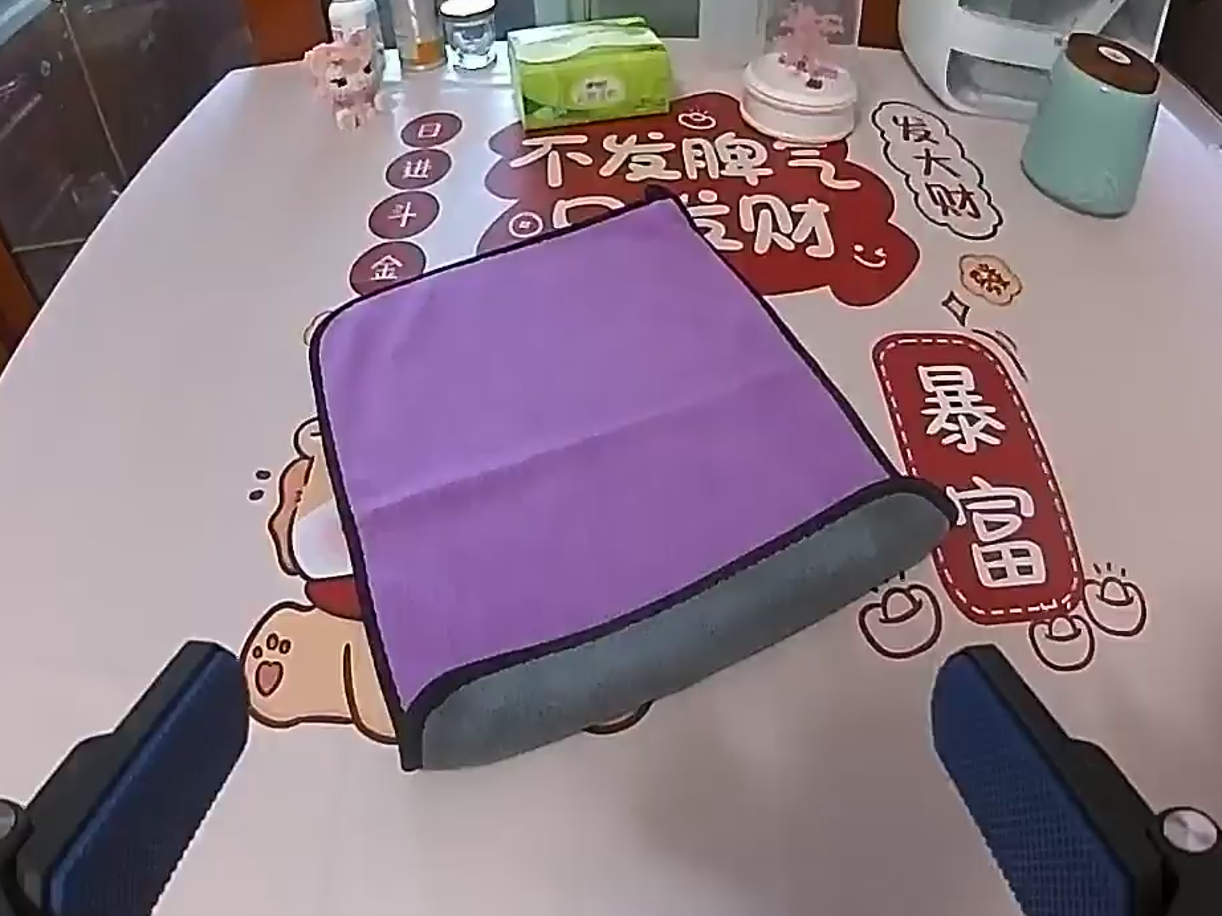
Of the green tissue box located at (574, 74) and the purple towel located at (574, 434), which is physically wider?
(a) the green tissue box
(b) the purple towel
b
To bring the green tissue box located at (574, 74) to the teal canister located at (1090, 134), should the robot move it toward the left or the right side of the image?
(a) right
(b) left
a
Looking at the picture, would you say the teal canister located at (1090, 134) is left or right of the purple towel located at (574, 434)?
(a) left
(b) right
b
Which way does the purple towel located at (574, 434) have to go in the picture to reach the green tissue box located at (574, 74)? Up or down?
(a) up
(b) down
a
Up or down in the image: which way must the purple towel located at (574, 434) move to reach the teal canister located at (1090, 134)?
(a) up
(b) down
a
